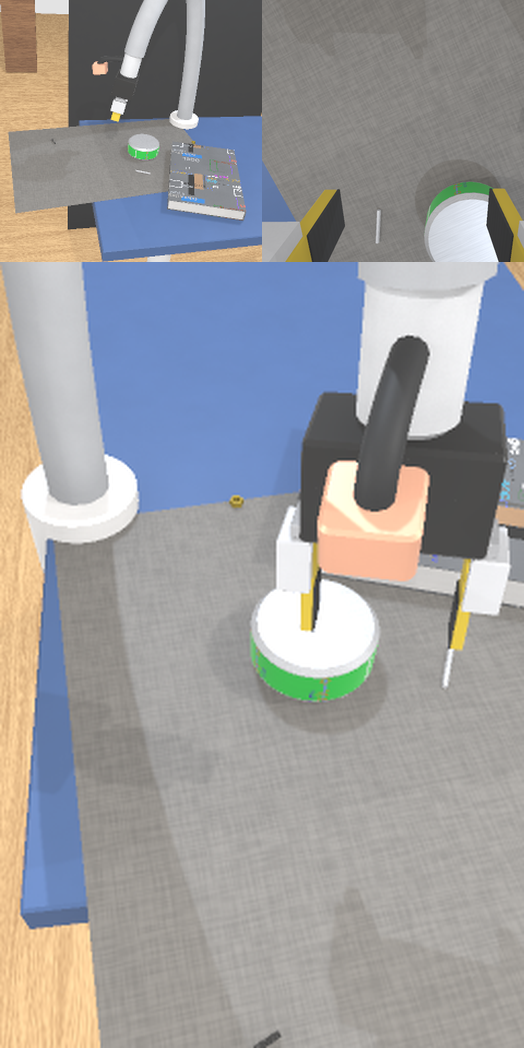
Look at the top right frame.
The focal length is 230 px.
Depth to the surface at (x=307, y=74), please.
24.2 cm

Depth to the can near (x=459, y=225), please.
19.3 cm

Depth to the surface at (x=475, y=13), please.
19.8 cm

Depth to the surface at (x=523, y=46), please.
19.3 cm

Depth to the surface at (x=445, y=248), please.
19.9 cm

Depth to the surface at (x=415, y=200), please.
23.6 cm

